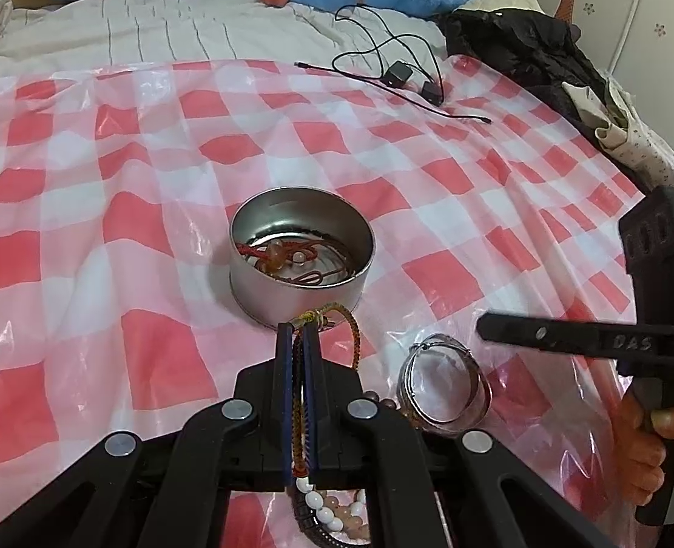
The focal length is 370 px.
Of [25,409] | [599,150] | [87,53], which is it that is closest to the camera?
[25,409]

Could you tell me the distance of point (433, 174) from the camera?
390 mm

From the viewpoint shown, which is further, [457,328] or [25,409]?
[457,328]

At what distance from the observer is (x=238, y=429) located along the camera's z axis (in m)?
0.075

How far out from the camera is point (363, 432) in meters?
0.077

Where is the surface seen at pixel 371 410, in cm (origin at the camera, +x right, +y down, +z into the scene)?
(0.8, 3.1, 8.2)

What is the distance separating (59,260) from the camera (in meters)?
0.195

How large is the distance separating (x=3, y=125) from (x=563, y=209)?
0.709 m

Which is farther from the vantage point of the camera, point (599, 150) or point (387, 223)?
point (599, 150)

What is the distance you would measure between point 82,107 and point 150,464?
0.433m

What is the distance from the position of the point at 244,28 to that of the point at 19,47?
1.454 feet

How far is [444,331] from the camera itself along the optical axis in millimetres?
264

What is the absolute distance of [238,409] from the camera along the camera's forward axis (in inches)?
3.14

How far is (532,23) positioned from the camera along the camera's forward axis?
0.667 m

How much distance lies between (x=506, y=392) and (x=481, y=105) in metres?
0.588

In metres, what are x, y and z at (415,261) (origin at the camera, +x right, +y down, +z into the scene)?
(0.065, -0.010, 0.302)

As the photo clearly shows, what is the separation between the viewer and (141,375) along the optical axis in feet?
0.537

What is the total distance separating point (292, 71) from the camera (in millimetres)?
519

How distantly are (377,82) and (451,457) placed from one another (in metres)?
0.702

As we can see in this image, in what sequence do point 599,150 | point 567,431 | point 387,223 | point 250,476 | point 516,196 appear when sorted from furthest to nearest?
point 599,150 → point 516,196 → point 387,223 → point 567,431 → point 250,476

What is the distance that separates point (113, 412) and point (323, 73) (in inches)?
22.54

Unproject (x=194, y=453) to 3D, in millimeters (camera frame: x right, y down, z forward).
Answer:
(-27, 37, 65)

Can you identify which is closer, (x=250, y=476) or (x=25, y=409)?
(x=250, y=476)
